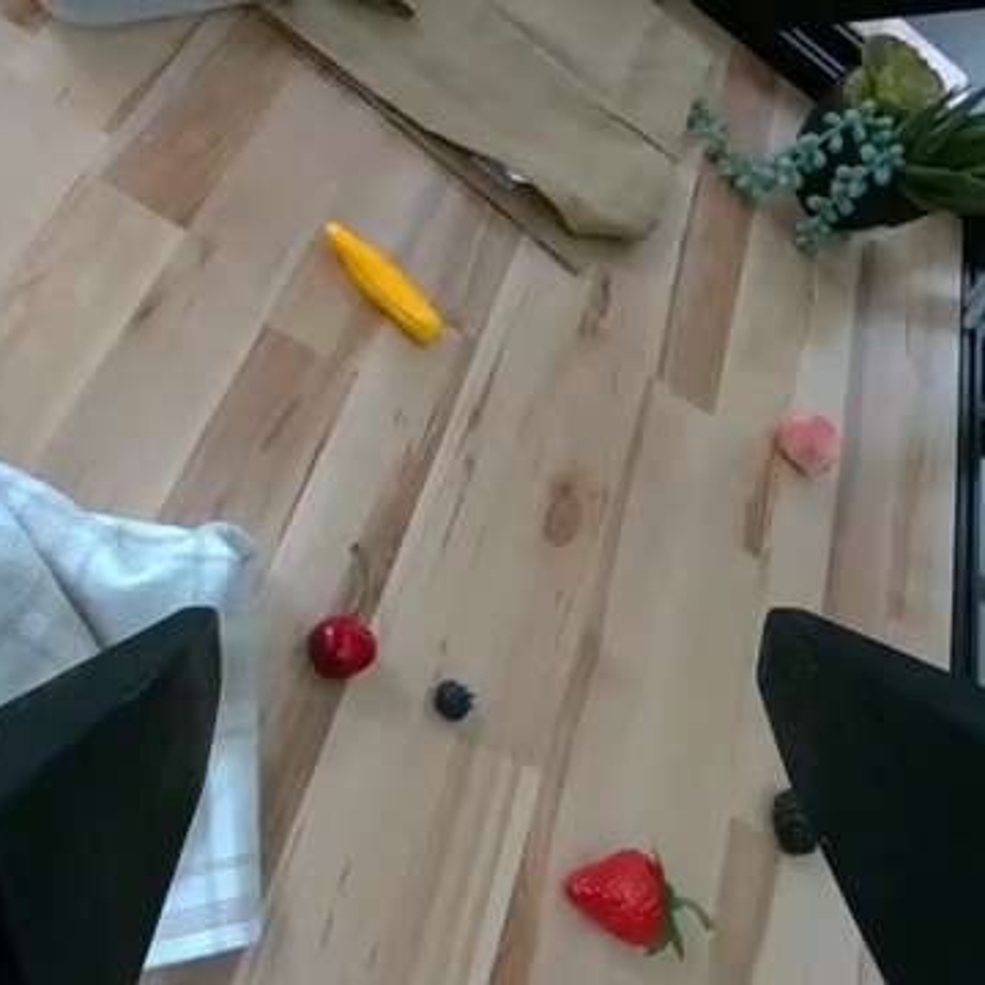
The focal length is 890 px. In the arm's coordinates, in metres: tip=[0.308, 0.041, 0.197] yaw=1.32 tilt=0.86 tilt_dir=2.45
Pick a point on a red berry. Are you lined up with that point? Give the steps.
Red berry: at (343, 641)
Where the gripper would land if it went straight down: (175, 795)
Gap right in the picture ~ 0.048 m
Gap up in the picture ~ 0.051 m
Picture right, in the arm's axes = (cos(yaw), sin(yaw)) = (cos(1.32), sin(1.32)) = (0.248, 0.969)
Picture up, in the arm's axes = (-sin(yaw), cos(yaw)) = (-0.969, 0.248)
Move = gap right * picture right + gap up * picture up = 0.048 * (0.248, 0.969) + 0.051 * (-0.969, 0.248) = (-0.038, 0.059) m
New position = tip + move = (0.308, 0.041) + (-0.038, 0.059) = (0.270, 0.100) m
Distance to move = sqrt((-0.038)**2 + 0.059**2) = 0.070 m
Lined up (within 0.02 m)? 0.070 >= 0.02, so no
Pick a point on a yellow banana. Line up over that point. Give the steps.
Yellow banana: at (373, 272)
Where the gripper would land if it went straight down: (175, 795)
Gap right in the picture ~ 0.057 m
Gap up in the picture ~ 0.213 m
Picture right, in the arm's axes = (cos(yaw), sin(yaw)) = (cos(1.32), sin(1.32)) = (0.248, 0.969)
Picture up, in the arm's axes = (-sin(yaw), cos(yaw)) = (-0.969, 0.248)
Move = gap right * picture right + gap up * picture up = 0.057 * (0.248, 0.969) + 0.213 * (-0.969, 0.248) = (-0.192, 0.108) m
New position = tip + move = (0.308, 0.041) + (-0.192, 0.108) = (0.116, 0.149) m
Distance to move = sqrt((-0.192)**2 + 0.108**2) = 0.220 m
Already lined up (within 0.02 m)? 0.220 >= 0.02, so no
